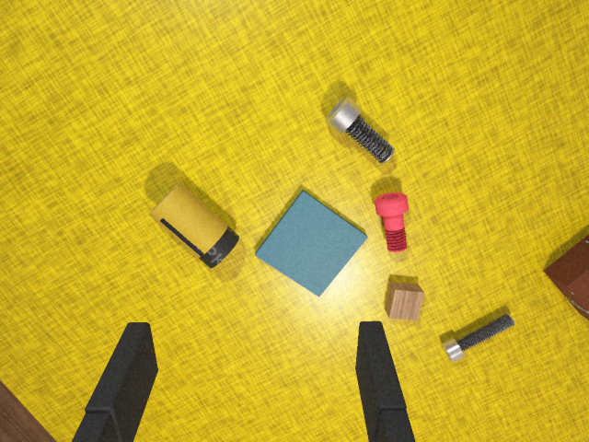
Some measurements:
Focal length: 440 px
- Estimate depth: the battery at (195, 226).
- It's about 0.315 m away.
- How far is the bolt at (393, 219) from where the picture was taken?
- Estimated at 0.333 m.
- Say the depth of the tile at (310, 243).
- 0.349 m from the camera.
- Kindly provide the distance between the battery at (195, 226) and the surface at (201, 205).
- 0.017 m or so.
